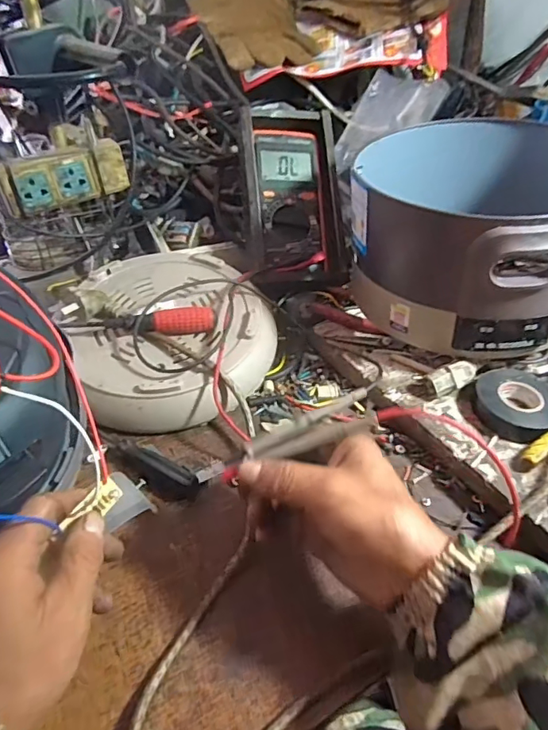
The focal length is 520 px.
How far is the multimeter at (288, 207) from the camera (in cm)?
60.3
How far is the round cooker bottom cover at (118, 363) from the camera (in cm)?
50.8
